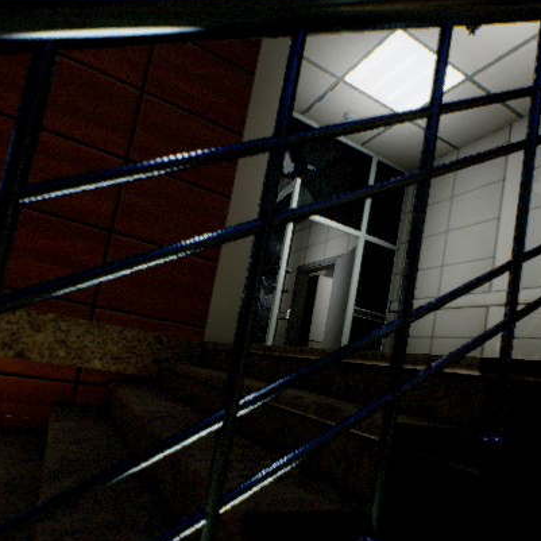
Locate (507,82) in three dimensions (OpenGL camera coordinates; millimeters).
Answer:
(2561, 1968, -4668)

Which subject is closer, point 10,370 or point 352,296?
point 10,370

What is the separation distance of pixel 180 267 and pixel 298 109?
12.0 ft

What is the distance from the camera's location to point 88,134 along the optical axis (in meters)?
3.09

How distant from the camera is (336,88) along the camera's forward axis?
5446 mm

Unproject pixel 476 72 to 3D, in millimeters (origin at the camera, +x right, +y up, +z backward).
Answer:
(2203, 2050, -4659)

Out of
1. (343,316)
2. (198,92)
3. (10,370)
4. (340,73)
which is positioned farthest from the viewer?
(343,316)

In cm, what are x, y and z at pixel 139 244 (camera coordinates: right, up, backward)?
(-86, 14, -311)

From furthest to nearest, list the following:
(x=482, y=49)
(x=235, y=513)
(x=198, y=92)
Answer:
(x=482, y=49) > (x=198, y=92) > (x=235, y=513)

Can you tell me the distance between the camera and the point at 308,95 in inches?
224

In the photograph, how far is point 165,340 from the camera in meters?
3.05

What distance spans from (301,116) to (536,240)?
134 inches

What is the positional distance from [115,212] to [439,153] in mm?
4820

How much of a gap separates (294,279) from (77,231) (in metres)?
6.94

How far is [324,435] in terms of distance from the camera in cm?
60

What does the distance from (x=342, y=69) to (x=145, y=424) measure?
471 cm

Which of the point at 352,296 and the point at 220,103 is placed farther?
the point at 352,296

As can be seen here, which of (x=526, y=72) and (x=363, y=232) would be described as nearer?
(x=526, y=72)

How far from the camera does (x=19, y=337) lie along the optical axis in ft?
8.94

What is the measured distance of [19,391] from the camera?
8.87 feet

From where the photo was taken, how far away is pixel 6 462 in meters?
1.93

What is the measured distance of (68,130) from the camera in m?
3.04

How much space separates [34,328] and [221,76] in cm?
223
